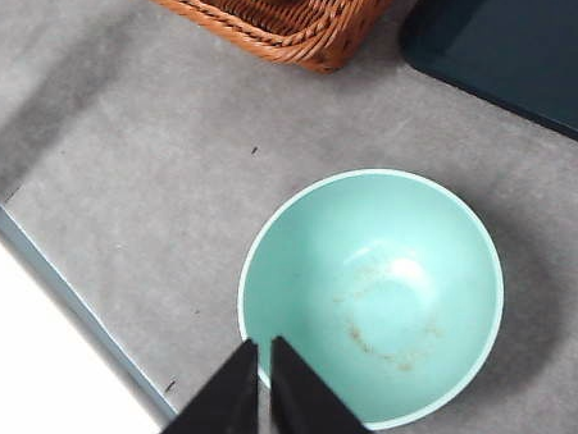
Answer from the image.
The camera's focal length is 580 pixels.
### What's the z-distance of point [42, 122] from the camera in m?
0.467 metres

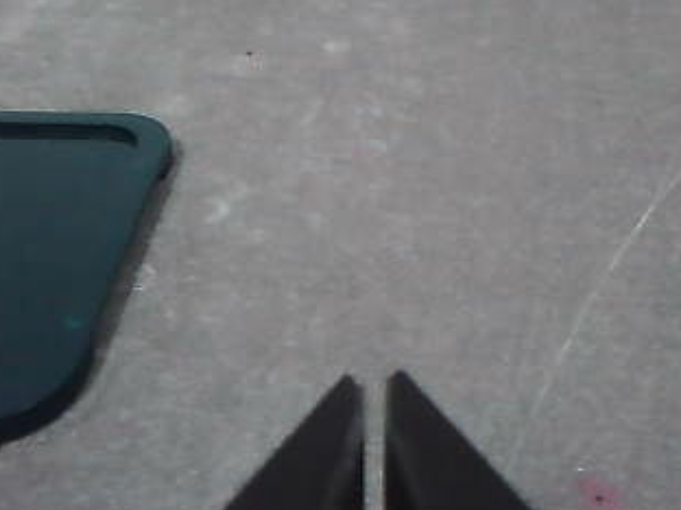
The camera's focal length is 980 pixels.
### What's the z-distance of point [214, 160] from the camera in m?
0.377 metres

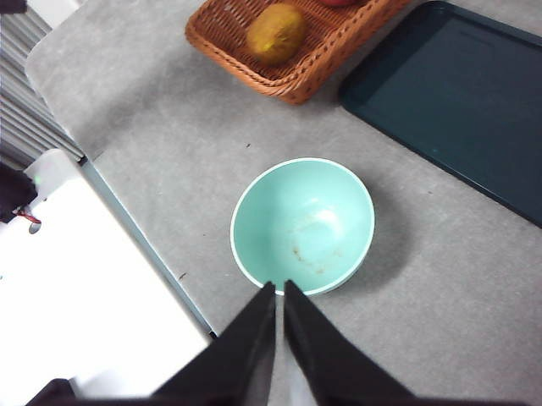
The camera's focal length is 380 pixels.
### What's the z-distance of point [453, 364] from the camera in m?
0.281 metres

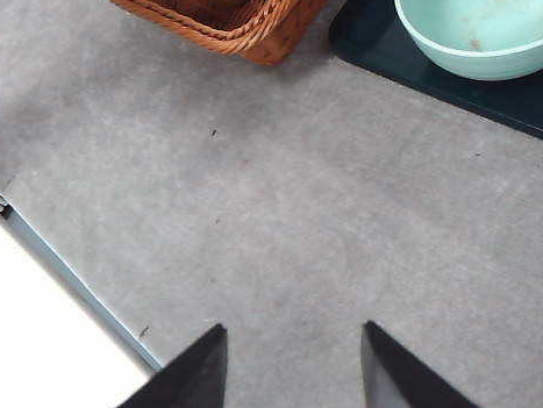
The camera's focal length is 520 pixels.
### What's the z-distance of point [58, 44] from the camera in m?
0.540 metres

